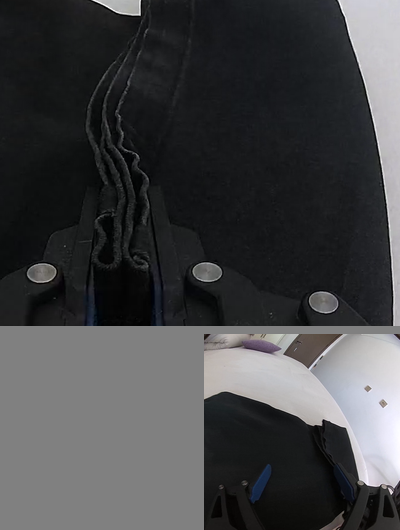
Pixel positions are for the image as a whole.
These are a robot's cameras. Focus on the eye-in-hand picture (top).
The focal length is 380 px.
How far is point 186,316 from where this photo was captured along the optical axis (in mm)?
73

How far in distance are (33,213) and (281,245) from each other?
83mm

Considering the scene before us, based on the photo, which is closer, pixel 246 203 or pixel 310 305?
pixel 310 305

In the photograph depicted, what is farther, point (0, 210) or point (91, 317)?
point (0, 210)

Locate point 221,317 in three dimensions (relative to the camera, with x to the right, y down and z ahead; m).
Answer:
(0.005, 0.030, 0.069)

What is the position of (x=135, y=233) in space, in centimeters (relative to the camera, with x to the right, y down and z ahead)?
(-1.6, 1.8, 9.6)

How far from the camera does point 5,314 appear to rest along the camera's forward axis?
0.060 m

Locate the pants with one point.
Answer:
(8, 104)

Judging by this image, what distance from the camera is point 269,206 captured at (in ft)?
0.432

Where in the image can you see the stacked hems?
(123, 159)

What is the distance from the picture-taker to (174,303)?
7.6 cm

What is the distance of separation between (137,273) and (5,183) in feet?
0.208

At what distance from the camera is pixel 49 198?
119 millimetres

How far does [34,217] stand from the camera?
0.115 meters

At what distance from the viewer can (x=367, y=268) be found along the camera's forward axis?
0.413 ft

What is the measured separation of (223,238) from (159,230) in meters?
0.033

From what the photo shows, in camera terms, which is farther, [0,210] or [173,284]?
[0,210]

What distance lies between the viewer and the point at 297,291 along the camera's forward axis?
11.6 centimetres
